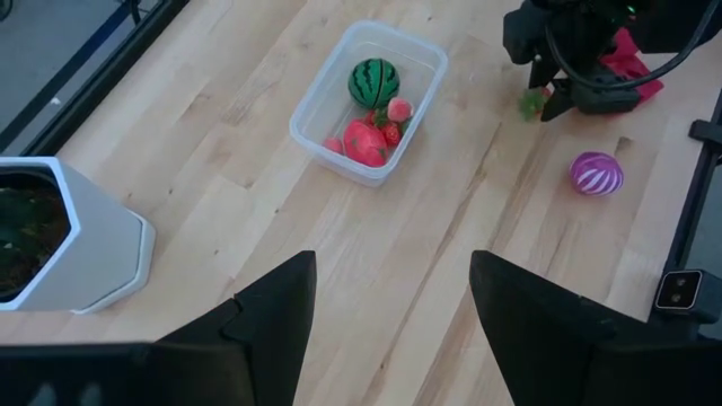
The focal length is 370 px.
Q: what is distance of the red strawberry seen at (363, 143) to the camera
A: Roughly 40.7cm
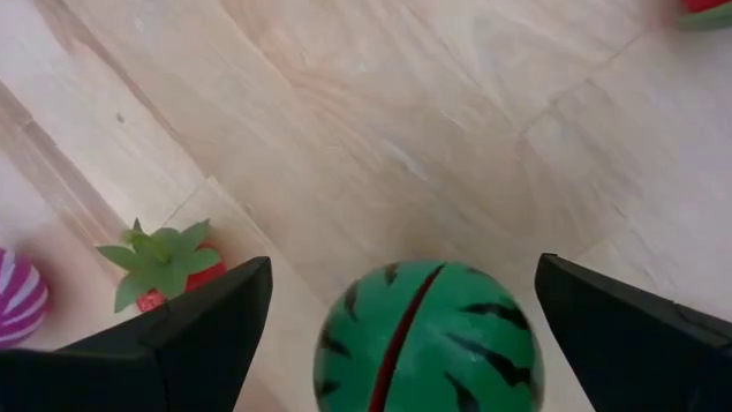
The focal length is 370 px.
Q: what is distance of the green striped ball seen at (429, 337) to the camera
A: Roughly 9.1cm
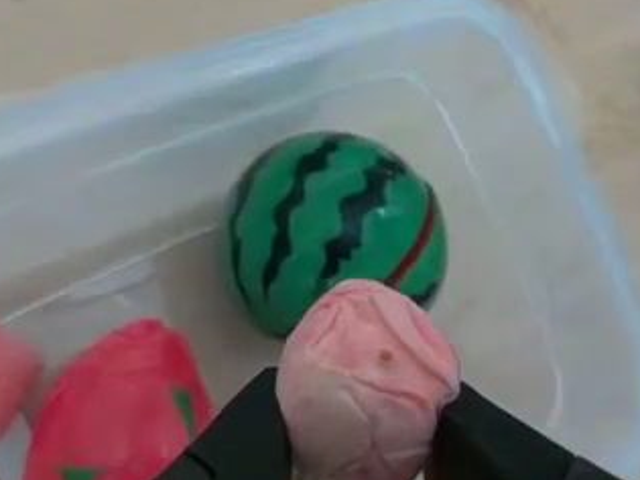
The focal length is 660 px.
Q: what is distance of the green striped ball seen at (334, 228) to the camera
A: Roughly 15.5cm
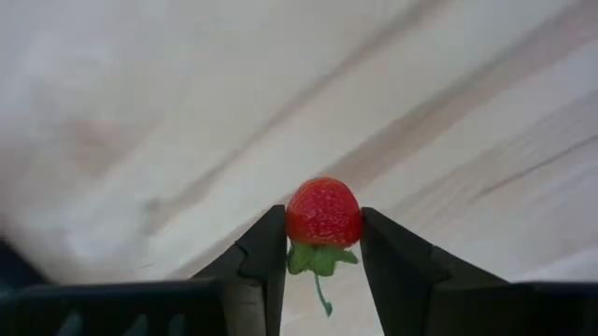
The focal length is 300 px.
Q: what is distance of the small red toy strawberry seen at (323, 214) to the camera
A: Roughly 9.8cm
